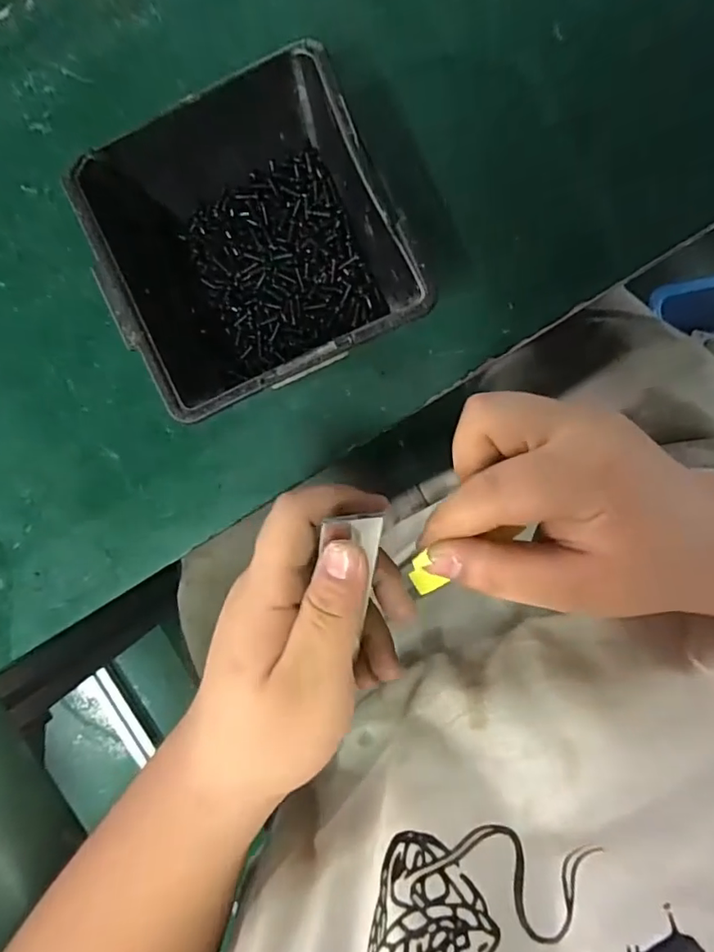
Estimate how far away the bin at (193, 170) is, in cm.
24.7
